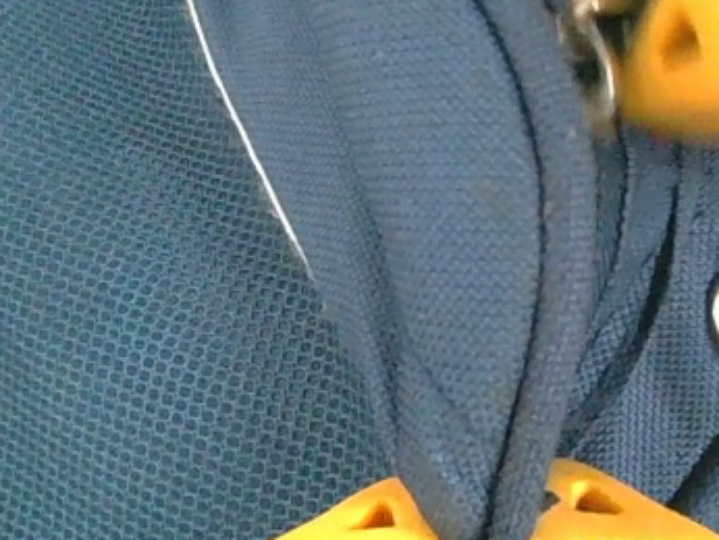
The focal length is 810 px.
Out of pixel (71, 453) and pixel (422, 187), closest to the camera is pixel (422, 187).
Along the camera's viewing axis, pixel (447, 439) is 7.2 centimetres out.
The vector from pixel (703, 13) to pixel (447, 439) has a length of 4.4 centimetres.
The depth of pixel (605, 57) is 8.0 centimetres.
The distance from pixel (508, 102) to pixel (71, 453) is 9.2 centimetres.
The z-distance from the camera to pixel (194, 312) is 12.9 centimetres.
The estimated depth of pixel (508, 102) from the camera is 6.8 centimetres.
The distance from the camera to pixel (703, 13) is 6.6 centimetres.
